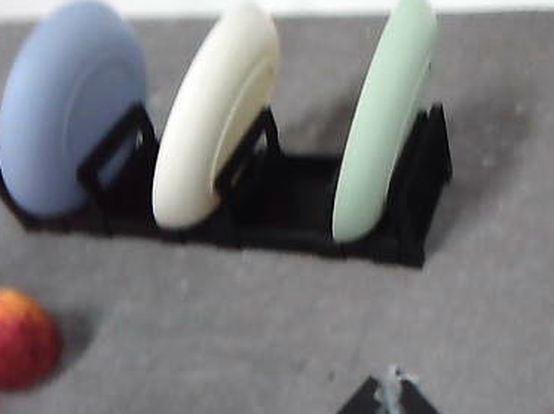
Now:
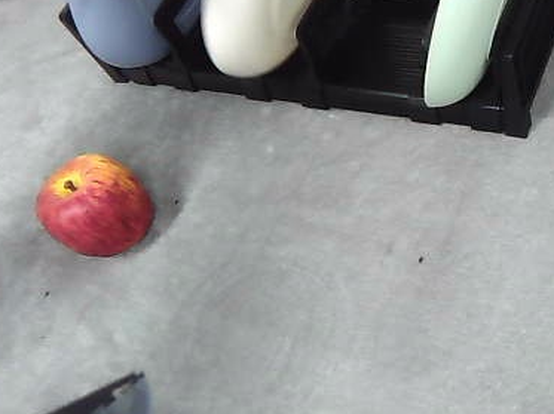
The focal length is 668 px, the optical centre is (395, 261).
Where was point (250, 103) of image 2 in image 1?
[165, 246]
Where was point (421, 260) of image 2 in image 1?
[331, 376]
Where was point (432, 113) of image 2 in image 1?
[338, 250]
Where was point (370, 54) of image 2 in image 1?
[281, 203]
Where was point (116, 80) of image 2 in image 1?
[28, 230]
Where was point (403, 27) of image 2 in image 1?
[308, 183]
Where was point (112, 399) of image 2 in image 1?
on the gripper
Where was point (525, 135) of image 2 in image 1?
[419, 266]
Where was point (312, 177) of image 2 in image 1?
[226, 308]
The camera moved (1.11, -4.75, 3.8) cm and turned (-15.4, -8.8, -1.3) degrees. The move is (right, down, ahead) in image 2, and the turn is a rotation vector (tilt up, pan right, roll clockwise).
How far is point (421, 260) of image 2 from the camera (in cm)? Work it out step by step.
In image 1: (331, 376)
Lens distortion: small
Without the rotation = (331, 376) rotated by (15.4, 8.8, 1.3) degrees = (434, 194)
Shift in y = 194 − 260 = -66 px
Pixels from centre = 194 − 261 = -67 px
Depth = (focal length × move down − pixels from centre × move ahead) ÷ shift = (668 × (-4.75) − (-67) × 3.8) ÷ (-66) = (-3173 − (-254.6)) ÷ (-66) = -2918.4 ÷ (-66) = 44.2 cm
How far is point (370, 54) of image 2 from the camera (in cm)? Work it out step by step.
In image 1: (281, 203)
Lens distortion: small
Without the rotation = (281, 203) rotated by (15.4, 8.8, 1.3) degrees = (385, 13)
Shift in y = 13 − 54 = -41 px
Pixels from centre = 13 − 261 = -248 px
Depth = (focal length × move down − pixels from centre × move ahead) ÷ shift = (668 × (-4.75) − (-248) × 3.8) ÷ (-41) = (-3173 − (-942.4)) ÷ (-41) = -2230.6 ÷ (-41) = 54.4 cm
